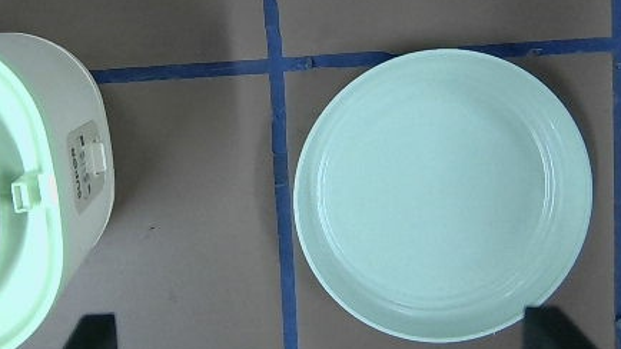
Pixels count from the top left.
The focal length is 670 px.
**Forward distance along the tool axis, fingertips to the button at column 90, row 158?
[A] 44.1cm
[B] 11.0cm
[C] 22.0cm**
C

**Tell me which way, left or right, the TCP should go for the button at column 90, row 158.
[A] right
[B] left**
B

